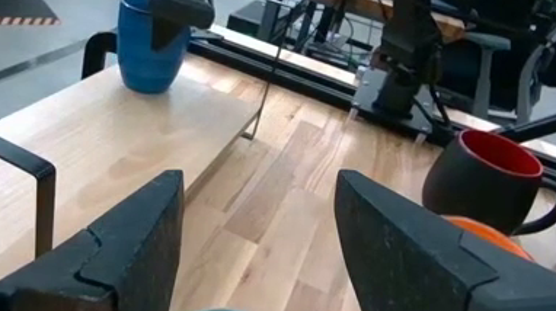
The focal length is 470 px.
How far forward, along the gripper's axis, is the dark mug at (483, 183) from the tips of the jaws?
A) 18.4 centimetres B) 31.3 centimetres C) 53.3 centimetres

B) 31.3 centimetres

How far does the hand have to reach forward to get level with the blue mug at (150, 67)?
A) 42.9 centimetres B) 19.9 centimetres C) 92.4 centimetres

A) 42.9 centimetres

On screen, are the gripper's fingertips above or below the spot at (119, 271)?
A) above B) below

A) above

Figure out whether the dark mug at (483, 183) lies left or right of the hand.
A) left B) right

B) right

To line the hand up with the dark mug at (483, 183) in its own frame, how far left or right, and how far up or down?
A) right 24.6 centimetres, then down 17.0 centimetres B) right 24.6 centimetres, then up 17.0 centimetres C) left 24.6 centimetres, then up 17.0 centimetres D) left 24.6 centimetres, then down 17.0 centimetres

A) right 24.6 centimetres, then down 17.0 centimetres

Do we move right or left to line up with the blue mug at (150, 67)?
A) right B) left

B) left

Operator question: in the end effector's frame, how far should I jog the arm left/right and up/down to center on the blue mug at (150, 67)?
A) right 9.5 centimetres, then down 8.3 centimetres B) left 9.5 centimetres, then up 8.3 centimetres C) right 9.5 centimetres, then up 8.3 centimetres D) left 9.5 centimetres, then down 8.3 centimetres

D) left 9.5 centimetres, then down 8.3 centimetres

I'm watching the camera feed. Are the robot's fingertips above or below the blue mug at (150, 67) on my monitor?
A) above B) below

B) below

